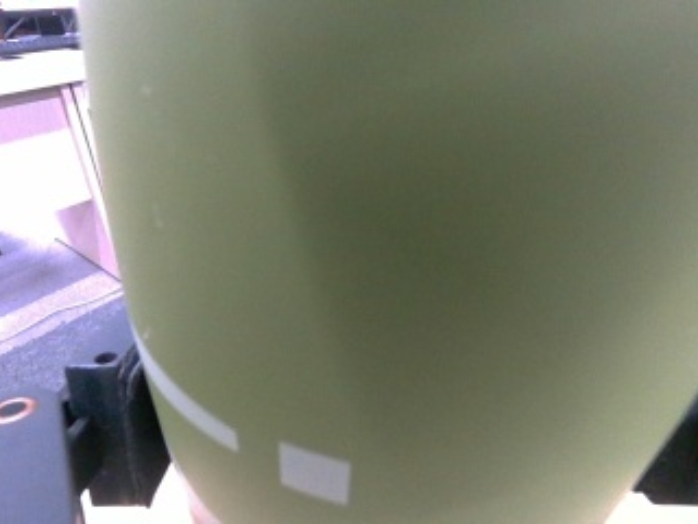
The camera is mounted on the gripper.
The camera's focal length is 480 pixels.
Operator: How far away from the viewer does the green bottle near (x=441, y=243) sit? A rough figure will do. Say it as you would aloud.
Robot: Thirty-nine millimetres.
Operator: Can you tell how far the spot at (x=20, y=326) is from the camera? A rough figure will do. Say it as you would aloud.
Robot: One thousand four hundred twenty-seven millimetres.
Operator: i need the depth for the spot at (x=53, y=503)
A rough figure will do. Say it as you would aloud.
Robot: Fifty-one millimetres.
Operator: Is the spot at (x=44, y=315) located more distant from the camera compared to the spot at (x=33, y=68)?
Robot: Yes.
